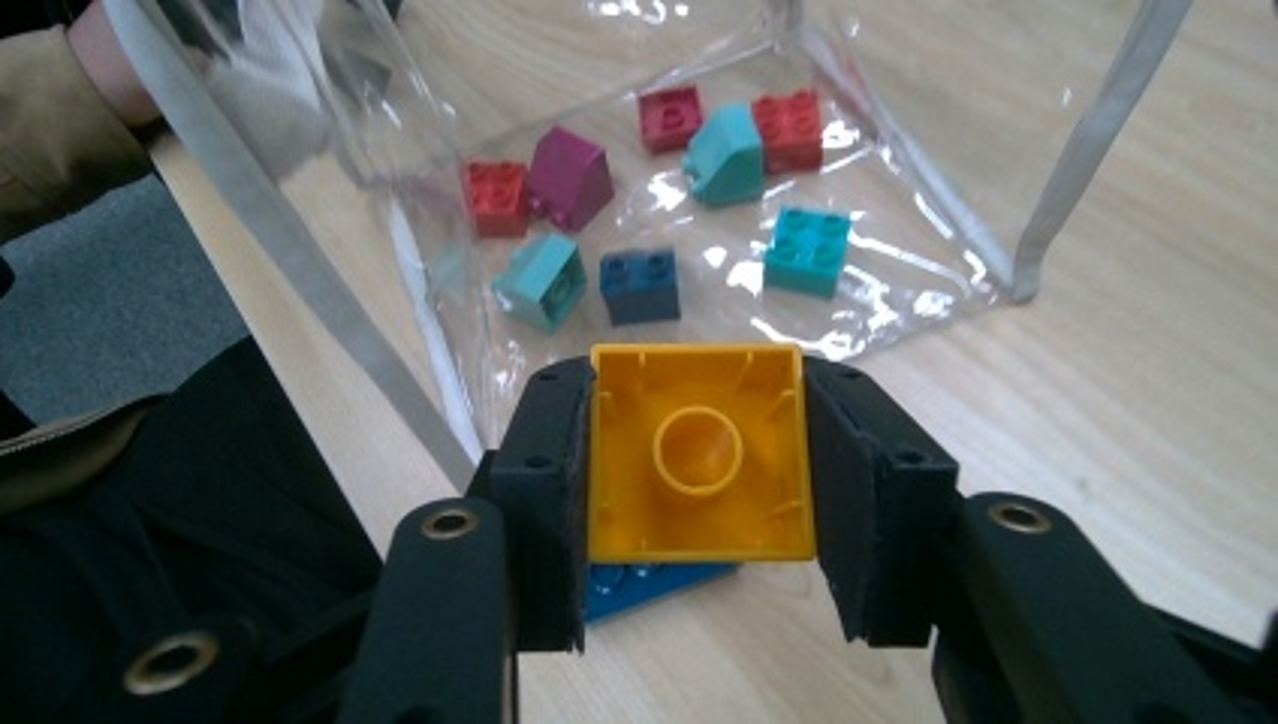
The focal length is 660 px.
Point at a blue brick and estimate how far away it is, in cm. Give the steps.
Location: (637, 273)
Endpoints: (600, 290), (675, 282)
Span in pixels = sqrt((675 - 600)^2 + (290 - 282)^2) = 75 px
Actual span ≈ 3.1 cm
Depth = focal length * actual span / span in pixels = 660 * 3.1 / 75 = 27.3 cm
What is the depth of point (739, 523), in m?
0.096
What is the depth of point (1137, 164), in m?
0.297
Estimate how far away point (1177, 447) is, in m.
0.238
